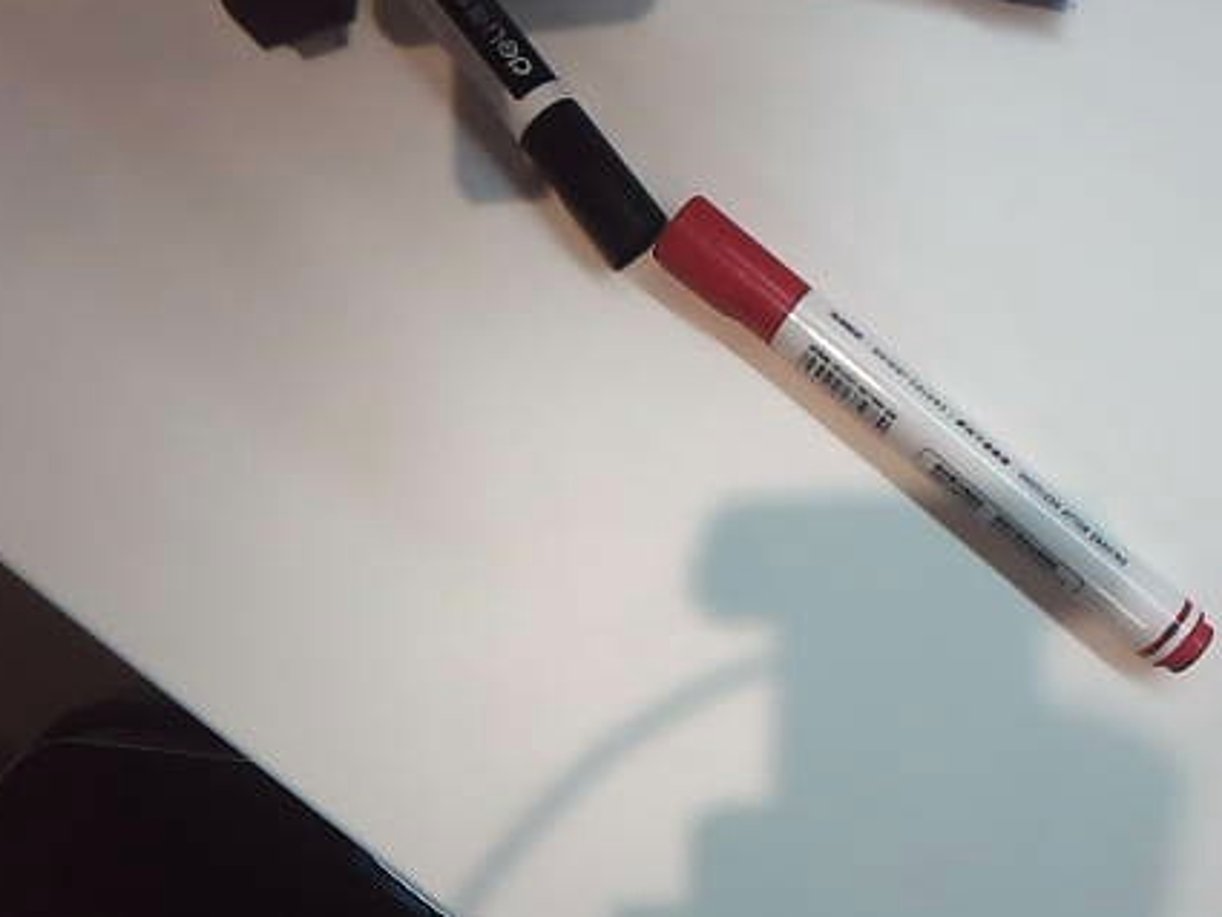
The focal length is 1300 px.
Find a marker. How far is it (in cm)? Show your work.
Position in the image: (720, 263)
Endpoints: (673, 222), (1200, 651)
Apparent size = √((1200 - 673)² + (651 - 222)²) = 680 px
Real size ≈ 14.2 cm
Distance = focal length · real size / apparent size = 1300 · 14.2 / 680 = 27.1 cm
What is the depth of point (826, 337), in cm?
27.2
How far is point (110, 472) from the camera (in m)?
0.282
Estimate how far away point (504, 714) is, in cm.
28.6
